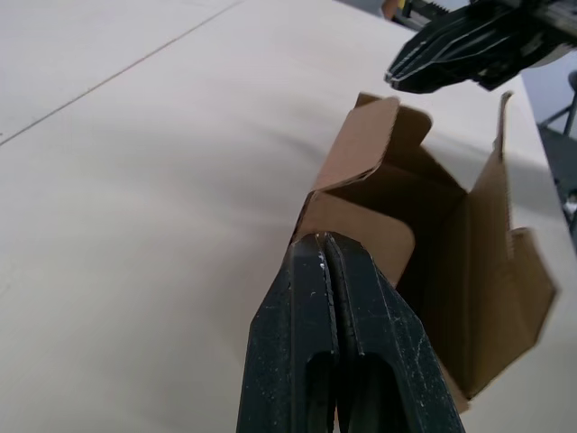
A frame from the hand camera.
[request] The point at (32, 121) is how far from the camera, in centimetres?
[reply] 24
[request] What's the length of the vector from the point at (32, 121) to the point at (387, 333), in centimetres?
[reply] 27
[request] Give me the range from the camera to the point at (40, 115). I need it in centimetres.
[reply] 24
[request] Measure the straight-line distance from the point at (297, 292) to the point at (338, 415). I need it in centimetres.
[reply] 2
